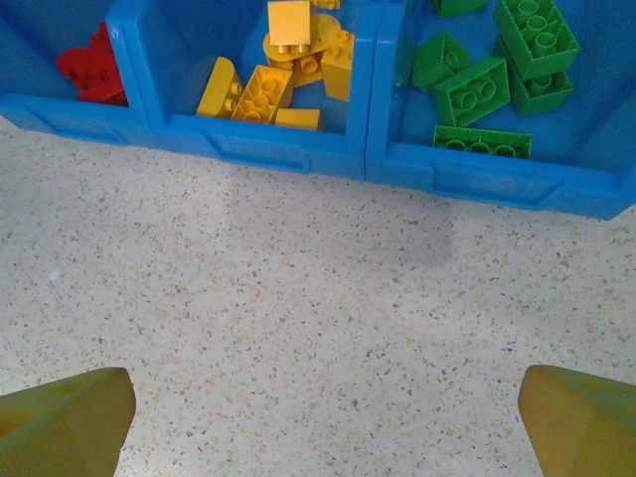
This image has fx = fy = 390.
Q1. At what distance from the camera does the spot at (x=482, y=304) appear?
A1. about 25.3 centimeters

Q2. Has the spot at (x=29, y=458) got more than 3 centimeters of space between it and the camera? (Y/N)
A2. Y

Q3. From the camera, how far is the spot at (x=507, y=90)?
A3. about 27.7 centimeters

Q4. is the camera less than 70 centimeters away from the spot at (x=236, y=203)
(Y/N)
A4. Y

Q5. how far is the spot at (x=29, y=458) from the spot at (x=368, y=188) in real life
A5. about 25.6 centimeters

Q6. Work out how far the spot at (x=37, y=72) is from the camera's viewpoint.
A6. about 32.8 centimeters

